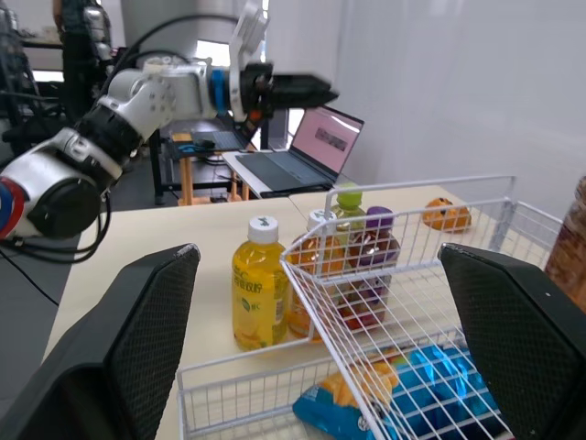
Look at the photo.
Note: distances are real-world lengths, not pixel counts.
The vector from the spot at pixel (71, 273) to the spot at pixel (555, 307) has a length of 0.56 meters.
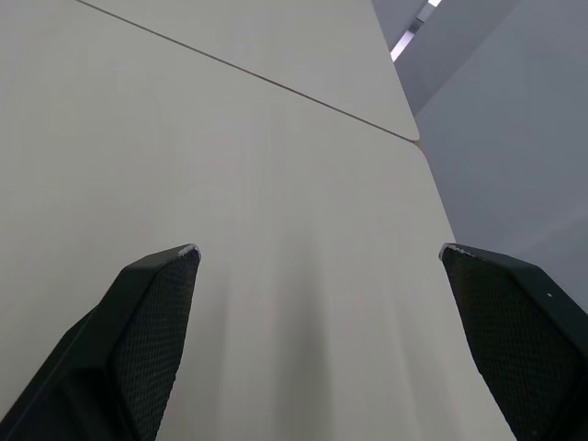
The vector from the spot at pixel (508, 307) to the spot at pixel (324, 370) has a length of 0.09 meters.
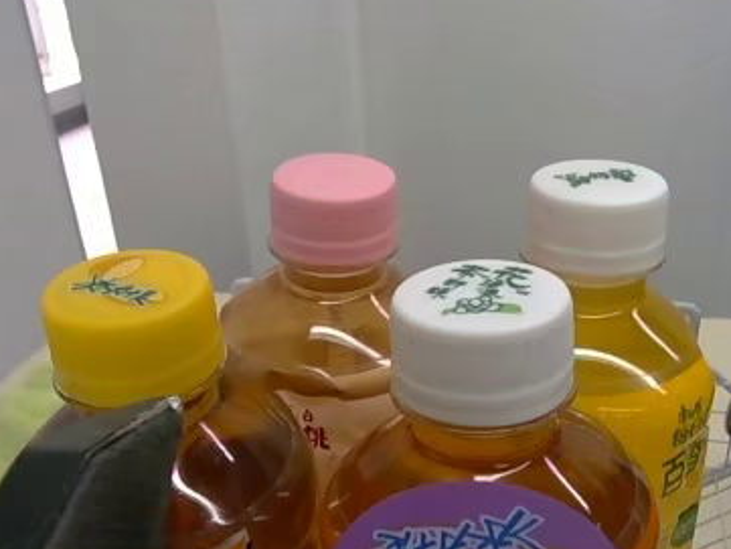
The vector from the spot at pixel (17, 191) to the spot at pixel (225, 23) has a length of 0.27 meters.
